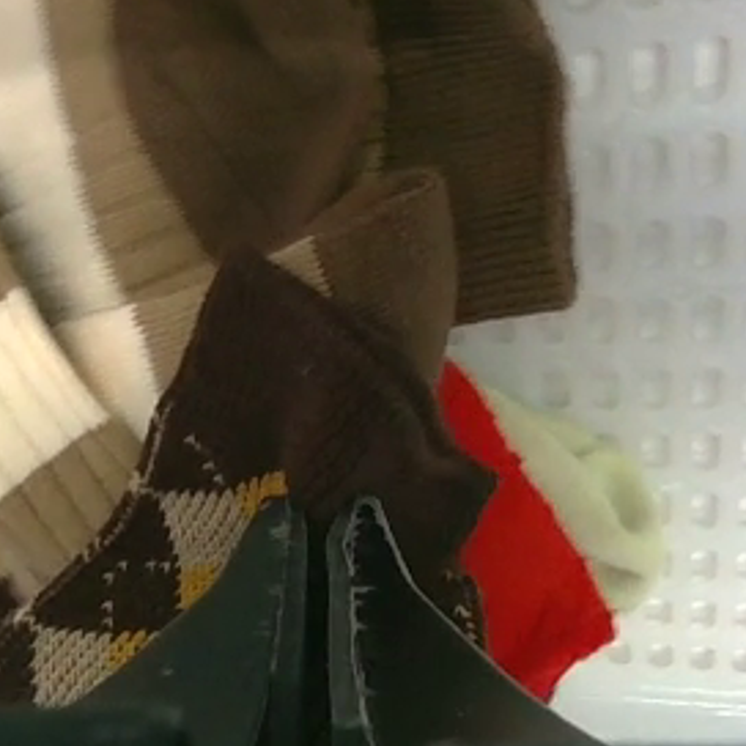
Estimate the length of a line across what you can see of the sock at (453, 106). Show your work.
Real size ≈ 2.9 cm
Edges: (371, 133), (561, 71)
Size in pixels = √((561 - 371)² + (133 - 71)²) = 200 px
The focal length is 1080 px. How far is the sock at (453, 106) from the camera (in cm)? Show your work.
Depth = focal length × real size / size in pixels = 1080 × 2.9 / 200 = 15.7 cm
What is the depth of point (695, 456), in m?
0.216
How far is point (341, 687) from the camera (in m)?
0.084
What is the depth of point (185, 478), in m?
0.144
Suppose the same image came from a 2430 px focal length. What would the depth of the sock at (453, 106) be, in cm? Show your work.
Depth = focal length × real size / size in pixels = 2430 × 2.9 / 200 = 35.2 cm
